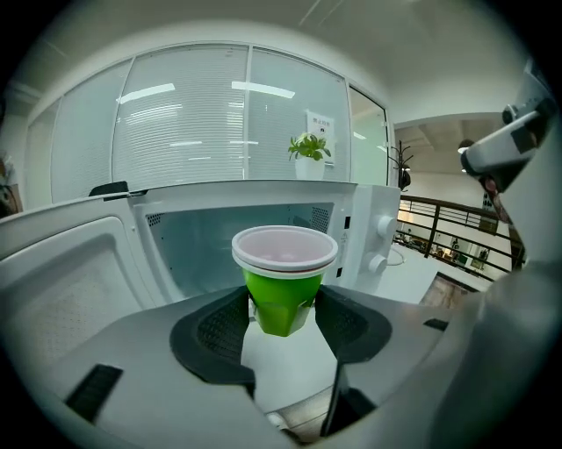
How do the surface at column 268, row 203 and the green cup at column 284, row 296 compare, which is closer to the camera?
The green cup at column 284, row 296
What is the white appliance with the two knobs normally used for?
It is a microwave, normally used for heating food and drinks.
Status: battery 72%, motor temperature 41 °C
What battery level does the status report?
72%
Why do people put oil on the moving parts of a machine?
Oil reduces friction, so the parts move smoothly and wear out more slowly.
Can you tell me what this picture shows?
A gripper with black fingers holds a green cup with a pale rim in front of an open white microwave, with a potted plant and glass partition windows behind it.
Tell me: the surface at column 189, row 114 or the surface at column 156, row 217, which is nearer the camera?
The surface at column 156, row 217
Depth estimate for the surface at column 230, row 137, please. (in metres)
About 0.880m
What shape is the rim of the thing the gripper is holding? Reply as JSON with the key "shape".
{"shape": "round"}
